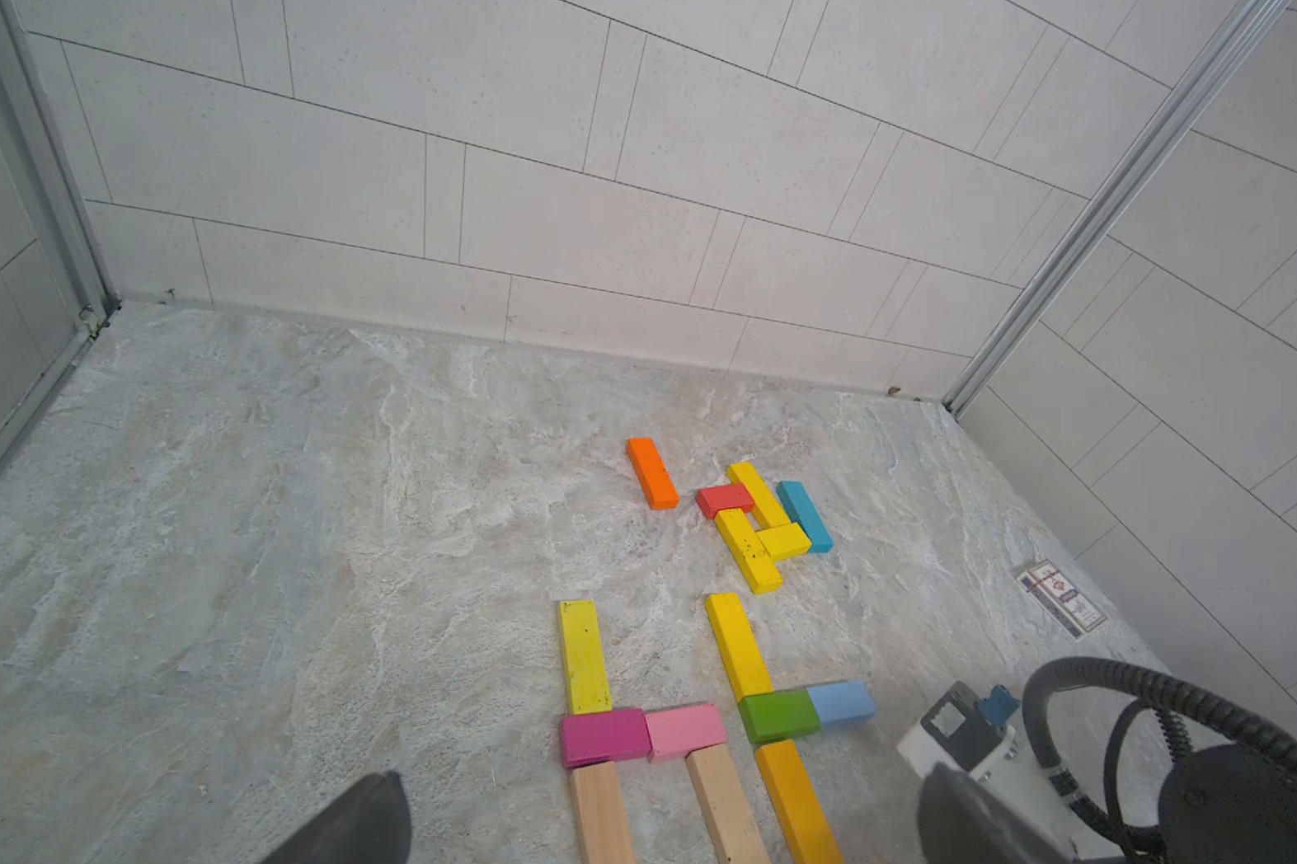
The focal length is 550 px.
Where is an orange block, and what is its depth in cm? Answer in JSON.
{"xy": [659, 489], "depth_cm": 55.6}
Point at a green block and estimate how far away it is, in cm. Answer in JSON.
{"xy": [780, 716], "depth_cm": 42.7}
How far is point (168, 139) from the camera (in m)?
0.480
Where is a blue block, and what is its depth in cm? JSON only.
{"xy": [791, 492], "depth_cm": 61.8}
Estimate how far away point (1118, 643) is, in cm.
63.9
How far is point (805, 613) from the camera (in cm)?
51.4
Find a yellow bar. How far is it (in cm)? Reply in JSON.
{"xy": [582, 630], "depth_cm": 42.4}
